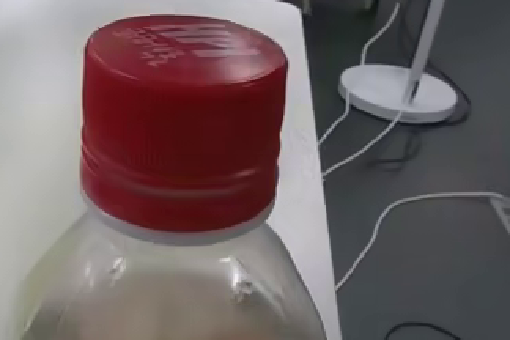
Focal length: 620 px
To blur out the red cap near (164, 123) for privacy, which half of the image can stay sharp, left or right?
Answer:
right
If you covered the left half of this photo with your hand, would most of the red cap near (164, 123) still be visible?
Answer:
no
